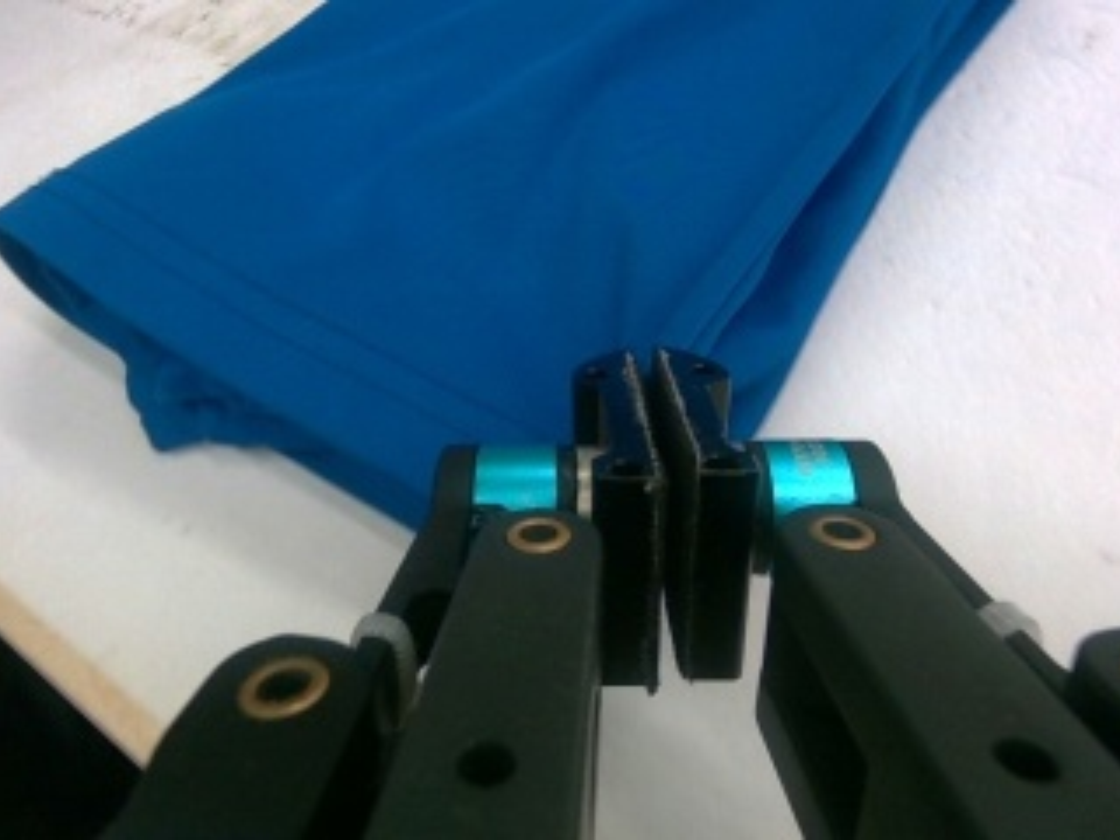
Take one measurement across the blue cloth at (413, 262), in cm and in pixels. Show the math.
Real span ≈ 17.9 cm
Endpoints: (8, 262), (838, 262)
Apparent span = 838 − 8 = 830 px
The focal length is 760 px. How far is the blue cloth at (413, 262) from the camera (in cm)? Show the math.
Distance = focal length × real span / apparent span = 760 × 17.9 / 830 = 16.4 cm
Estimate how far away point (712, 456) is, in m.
0.080
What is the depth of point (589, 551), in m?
0.070
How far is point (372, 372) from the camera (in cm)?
14.0
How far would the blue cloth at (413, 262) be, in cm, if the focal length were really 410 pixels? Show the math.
Distance = focal length × real span / apparent span = 410 × 17.9 / 830 = 8.8 cm
